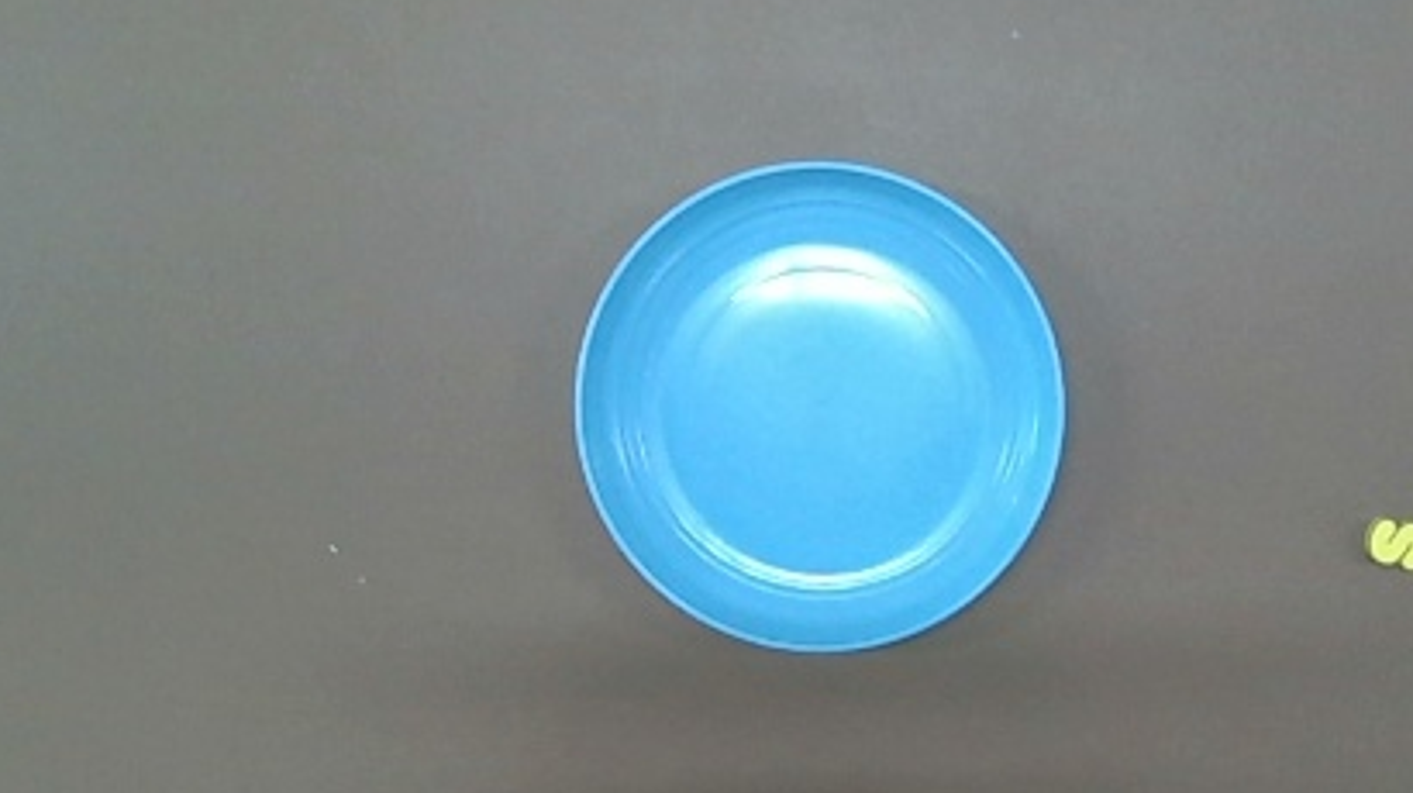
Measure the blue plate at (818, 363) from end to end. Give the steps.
True size ≈ 19.6 cm
Opposite edges: (820, 163), (820, 649)
Size in pixels = 649 − 163 = 486 px
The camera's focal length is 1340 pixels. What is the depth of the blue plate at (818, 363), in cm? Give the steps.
Depth = focal length × true size ÷ size in pixels = 1340 × 19.6 ÷ 486 = 54.0 cm
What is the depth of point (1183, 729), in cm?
57.5
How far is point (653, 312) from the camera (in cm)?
54.6
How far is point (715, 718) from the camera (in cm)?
57.8
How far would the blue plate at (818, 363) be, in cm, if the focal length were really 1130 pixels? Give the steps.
Depth = focal length × true size ÷ size in pixels = 1130 × 19.6 ÷ 486 = 45.6 cm
